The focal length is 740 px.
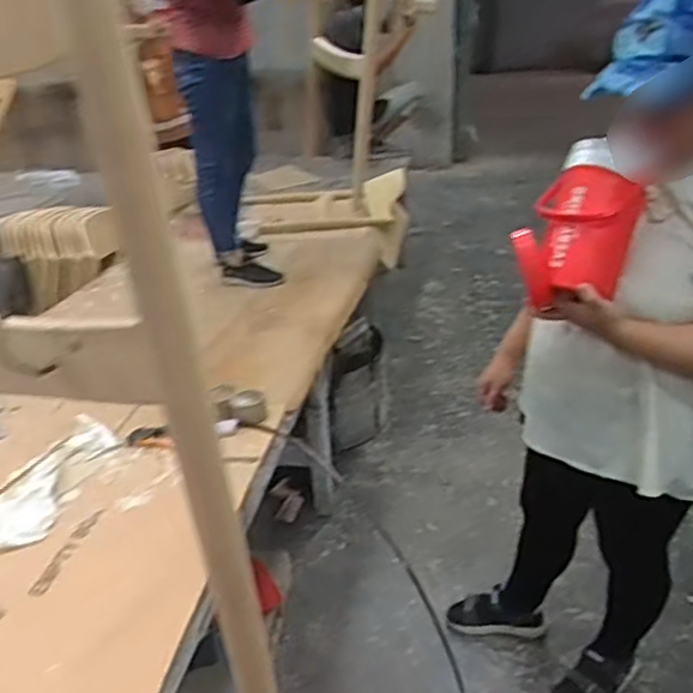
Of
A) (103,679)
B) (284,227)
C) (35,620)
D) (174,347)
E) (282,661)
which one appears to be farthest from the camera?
(284,227)

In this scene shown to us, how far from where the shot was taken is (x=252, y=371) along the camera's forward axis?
2218 mm

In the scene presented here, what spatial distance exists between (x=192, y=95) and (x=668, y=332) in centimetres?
161.2

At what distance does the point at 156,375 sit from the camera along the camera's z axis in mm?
528

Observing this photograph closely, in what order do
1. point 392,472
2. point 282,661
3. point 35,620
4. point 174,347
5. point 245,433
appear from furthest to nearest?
point 392,472, point 282,661, point 245,433, point 35,620, point 174,347

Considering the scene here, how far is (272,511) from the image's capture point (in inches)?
94.14

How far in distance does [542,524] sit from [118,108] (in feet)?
4.810

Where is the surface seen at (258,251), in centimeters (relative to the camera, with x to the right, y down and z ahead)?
(-31.9, -34.4, 268.5)

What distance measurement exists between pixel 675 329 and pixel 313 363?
1152 millimetres

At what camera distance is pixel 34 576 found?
1.316 m

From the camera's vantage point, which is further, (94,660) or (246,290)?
(246,290)

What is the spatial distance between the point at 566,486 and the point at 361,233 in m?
1.511

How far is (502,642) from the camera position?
1.819m

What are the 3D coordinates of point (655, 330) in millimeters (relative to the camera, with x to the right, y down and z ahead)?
(481, -25, 1170)

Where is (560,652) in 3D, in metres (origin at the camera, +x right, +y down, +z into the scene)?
(0.538, 0.771, 1.873)

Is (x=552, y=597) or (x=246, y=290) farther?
(x=246, y=290)

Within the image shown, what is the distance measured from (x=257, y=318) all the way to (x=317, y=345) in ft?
0.761

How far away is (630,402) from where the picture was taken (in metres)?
1.216

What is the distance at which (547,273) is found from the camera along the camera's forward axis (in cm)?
118.4

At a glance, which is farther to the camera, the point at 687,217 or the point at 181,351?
the point at 687,217

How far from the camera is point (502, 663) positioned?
5.827 ft

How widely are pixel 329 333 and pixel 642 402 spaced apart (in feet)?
3.576

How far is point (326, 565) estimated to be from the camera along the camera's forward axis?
7.003 ft
